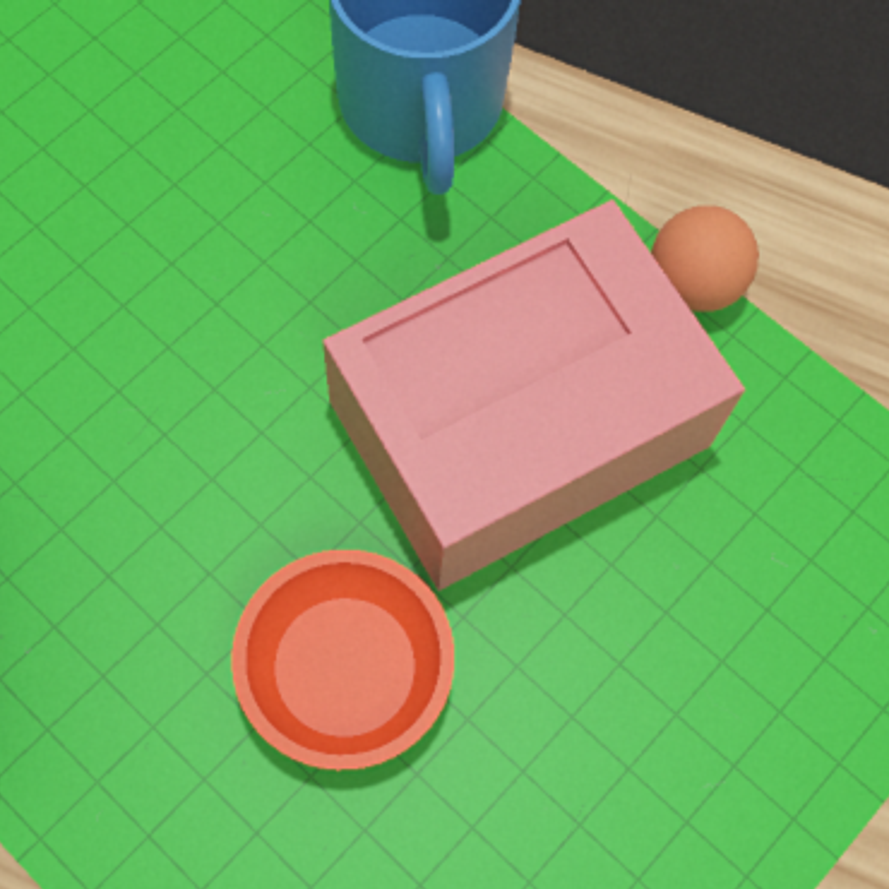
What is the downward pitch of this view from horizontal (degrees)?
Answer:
68
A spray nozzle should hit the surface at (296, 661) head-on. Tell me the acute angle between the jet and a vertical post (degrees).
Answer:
0
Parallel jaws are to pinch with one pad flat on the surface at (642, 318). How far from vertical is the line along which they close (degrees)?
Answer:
1
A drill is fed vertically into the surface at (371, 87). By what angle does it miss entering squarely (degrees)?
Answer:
89
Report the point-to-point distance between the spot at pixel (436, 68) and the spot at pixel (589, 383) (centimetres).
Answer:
13
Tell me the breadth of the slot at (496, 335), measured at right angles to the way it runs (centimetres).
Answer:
4
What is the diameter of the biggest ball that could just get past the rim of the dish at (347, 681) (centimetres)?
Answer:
7
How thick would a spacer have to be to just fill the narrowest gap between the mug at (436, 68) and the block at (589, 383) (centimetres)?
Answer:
4
